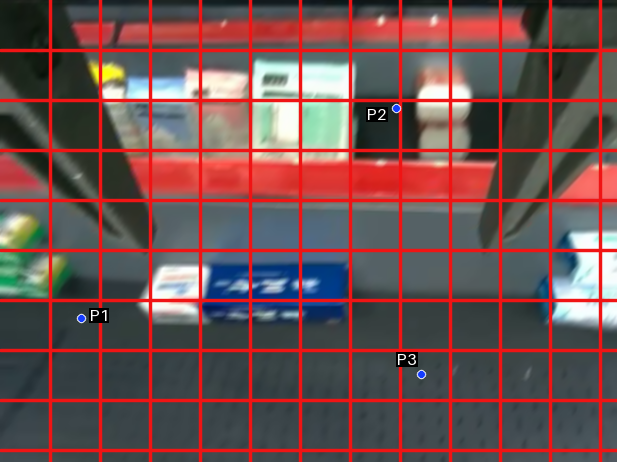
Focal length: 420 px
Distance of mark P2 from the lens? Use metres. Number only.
0.725
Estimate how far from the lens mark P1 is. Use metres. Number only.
0.612
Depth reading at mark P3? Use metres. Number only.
0.573
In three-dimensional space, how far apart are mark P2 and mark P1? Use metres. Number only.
0.579
